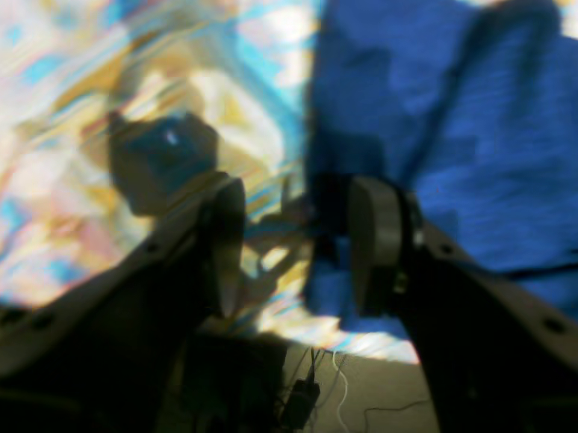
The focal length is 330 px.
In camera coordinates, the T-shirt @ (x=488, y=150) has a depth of 148 millimeters.
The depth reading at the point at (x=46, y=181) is 149 millimeters.
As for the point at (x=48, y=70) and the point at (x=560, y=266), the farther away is the point at (x=560, y=266).
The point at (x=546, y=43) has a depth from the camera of 134 millimeters.
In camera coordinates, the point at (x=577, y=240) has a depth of 153 millimeters.
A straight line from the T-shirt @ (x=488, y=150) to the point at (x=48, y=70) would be 191 millimeters long.
